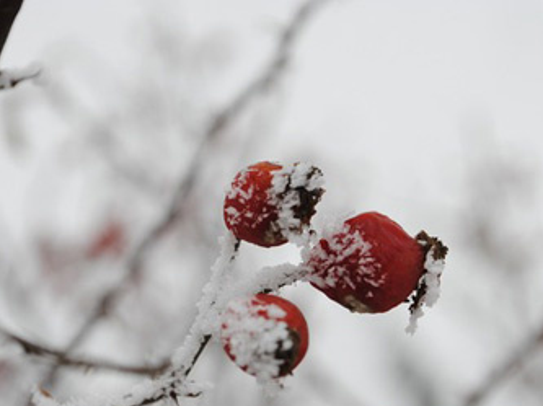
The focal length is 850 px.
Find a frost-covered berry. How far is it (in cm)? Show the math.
Pixel: (377, 264)
Endpoints: (307, 261), (441, 269)
Size in the image = sqrt((441 - 307)**2 + (269 - 261)**2) = 134 px
True size ~ 1.8 cm
Distance = focal length * true size / size in the image = 850 * 1.8 / 134 = 11.4 cm
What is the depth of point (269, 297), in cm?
11.4
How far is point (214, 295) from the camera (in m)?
0.114
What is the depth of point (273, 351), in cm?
11.0
